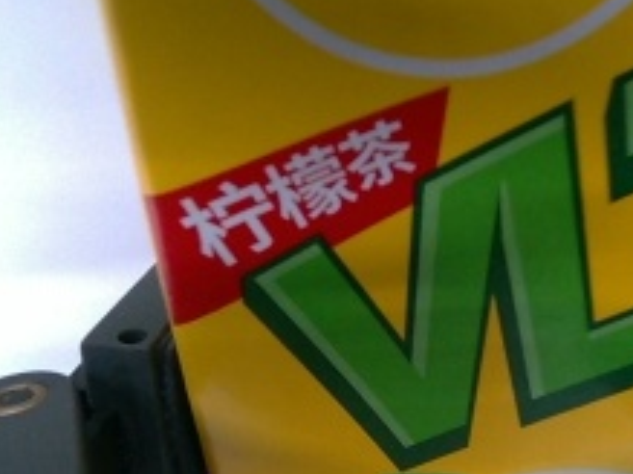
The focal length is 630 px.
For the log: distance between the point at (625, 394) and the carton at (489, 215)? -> about 2.8 centimeters
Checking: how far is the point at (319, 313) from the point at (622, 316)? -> about 2.9 centimeters
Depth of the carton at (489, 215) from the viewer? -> about 5.3 centimeters
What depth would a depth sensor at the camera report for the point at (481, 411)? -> about 6.6 centimeters
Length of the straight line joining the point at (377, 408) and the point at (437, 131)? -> about 3.2 centimeters
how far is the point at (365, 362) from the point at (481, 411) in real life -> about 1.4 centimeters
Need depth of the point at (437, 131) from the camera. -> about 5.0 centimeters
